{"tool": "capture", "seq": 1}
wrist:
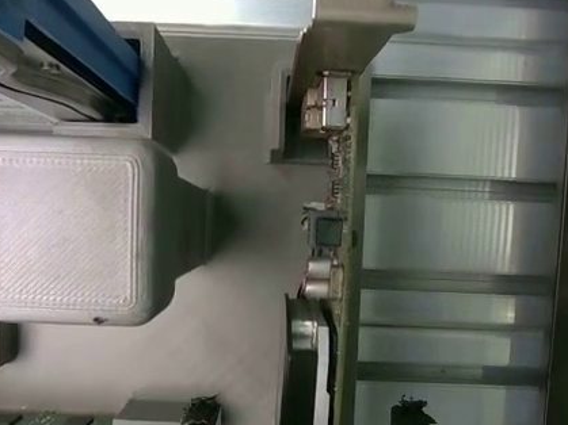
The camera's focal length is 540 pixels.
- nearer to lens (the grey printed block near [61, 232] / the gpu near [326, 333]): The grey printed block.
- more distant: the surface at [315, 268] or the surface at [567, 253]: The surface at [567, 253].
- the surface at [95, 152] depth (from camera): 0.08 metres.
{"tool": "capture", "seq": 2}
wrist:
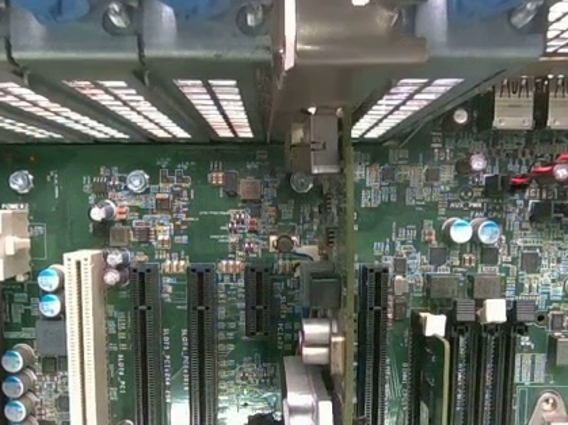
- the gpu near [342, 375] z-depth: 0.13 metres.
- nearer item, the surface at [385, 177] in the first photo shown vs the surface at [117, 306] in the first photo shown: The surface at [117, 306] in the first photo shown.
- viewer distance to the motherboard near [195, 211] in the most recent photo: 0.19 metres.
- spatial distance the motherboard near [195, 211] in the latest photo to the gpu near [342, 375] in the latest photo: 0.09 metres.
